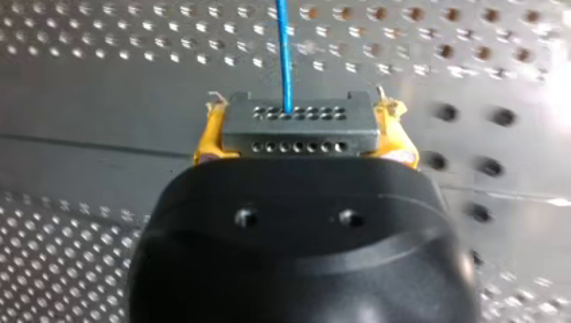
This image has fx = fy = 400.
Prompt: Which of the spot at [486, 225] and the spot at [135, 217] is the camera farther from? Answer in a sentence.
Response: The spot at [135, 217] is further.

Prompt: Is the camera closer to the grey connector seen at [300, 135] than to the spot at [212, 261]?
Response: No.

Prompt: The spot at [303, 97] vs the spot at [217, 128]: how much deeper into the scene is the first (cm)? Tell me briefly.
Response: 12.8 centimetres behind.

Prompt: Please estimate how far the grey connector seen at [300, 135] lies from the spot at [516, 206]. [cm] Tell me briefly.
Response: Close to 18.4 centimetres.

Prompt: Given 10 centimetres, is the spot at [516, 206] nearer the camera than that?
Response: No.

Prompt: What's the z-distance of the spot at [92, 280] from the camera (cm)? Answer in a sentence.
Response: It's 35.6 centimetres away.

